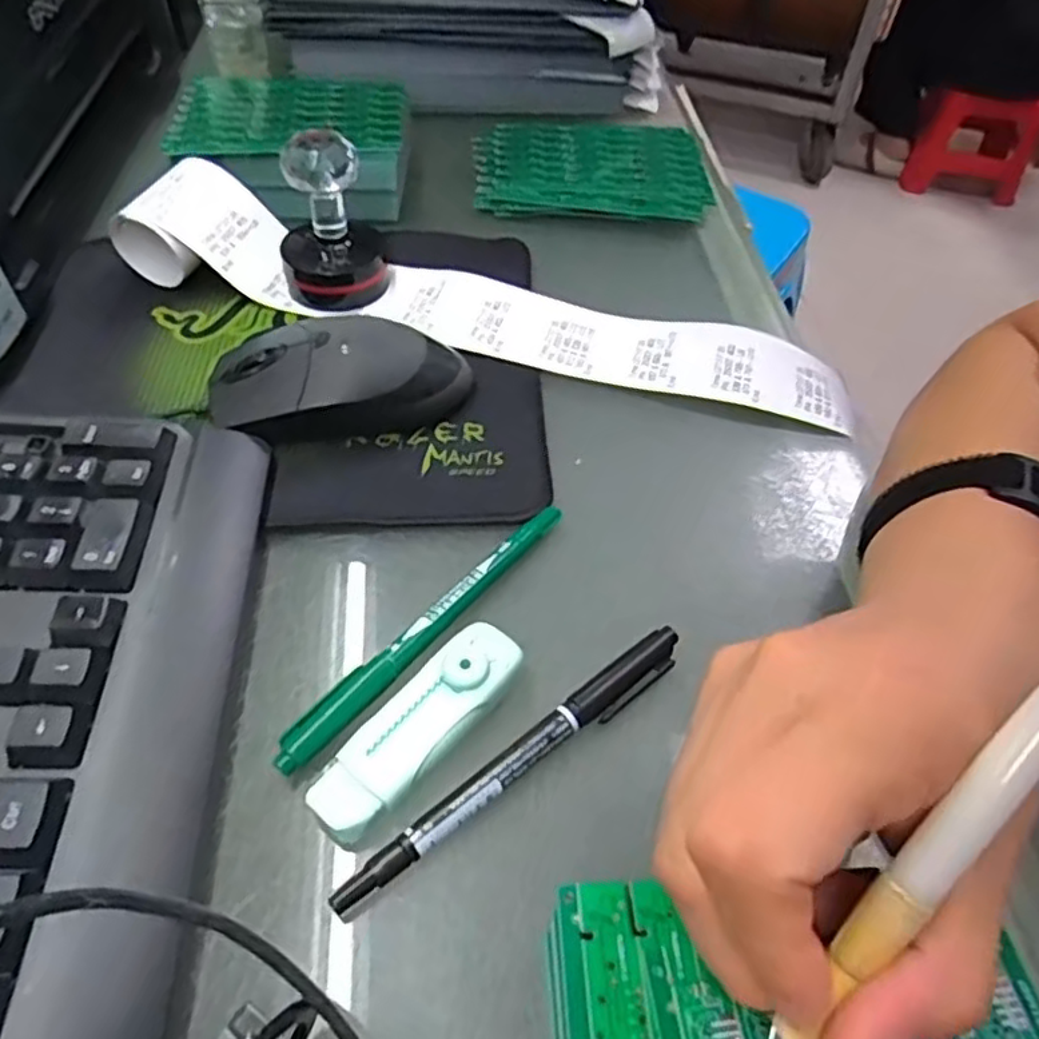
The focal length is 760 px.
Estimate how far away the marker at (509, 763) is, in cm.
24.7
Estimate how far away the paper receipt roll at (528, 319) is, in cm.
38.2
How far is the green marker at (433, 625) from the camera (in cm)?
27.7
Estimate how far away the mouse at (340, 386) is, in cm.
33.9
